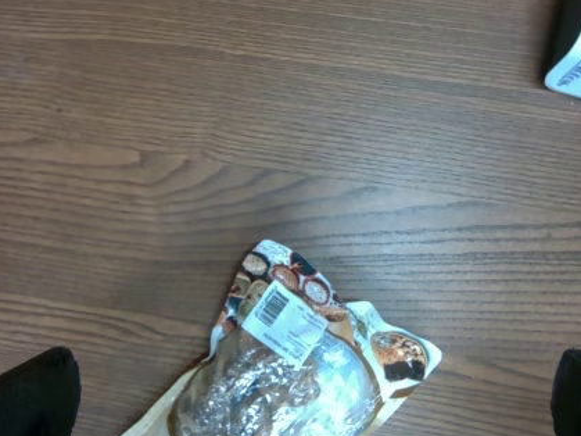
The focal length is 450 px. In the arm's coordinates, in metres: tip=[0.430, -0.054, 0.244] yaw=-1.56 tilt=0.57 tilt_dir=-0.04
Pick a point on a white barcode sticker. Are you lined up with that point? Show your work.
White barcode sticker: pixel (282, 322)
Going straight down, the gripper lands at: (299, 298)
Offset right in the picture ≈ -0.012 m
Offset up in the picture ≈ -0.017 m
Picture right, in the arm's axes = (cos(yaw), sin(yaw)) = (cos(-1.56), sin(-1.56)) = (0.011, -1.000)
Picture up, in the arm's axes = (-sin(yaw), cos(yaw)) = (1.000, 0.011)
Move = offset right × picture right + offset up × picture up = -0.012 × (0.011, -1.000) + (-0.017) × (1.000, 0.011) = (-0.017, 0.012) m
New position = tip + move = (0.430, -0.054) + (-0.017, 0.012) = (0.413, -0.042) m
Distance to move = √((-0.017)² + 0.012²) = 0.021 m
Lined up (within 0.02 m)? 0.021 ≥ 0.02, so no
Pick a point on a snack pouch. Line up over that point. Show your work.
Snack pouch: pixel (309, 372)
Going straight down, the gripper lands at: (299, 298)
Offset right in the picture ≈ 0.007 m
Offset up in the picture ≈ -0.049 m
Picture right, in the arm's axes = (cos(yaw), sin(yaw)) = (cos(-1.56), sin(-1.56)) = (0.011, -1.000)
Picture up, in the arm's axes = (-sin(yaw), cos(yaw)) = (1.000, 0.011)
Move = offset right × picture right + offset up × picture up = 0.007 × (0.011, -1.000) + (-0.049) × (1.000, 0.011) = (-0.049, -0.008) m
New position = tip + move = (0.430, -0.054) + (-0.049, -0.008) = (0.381, -0.062) m
Distance to move = √((-0.049)² + (-0.008)²) = 0.050 m
Lined up already (within 0.02 m)? 0.050 ≥ 0.02, so no
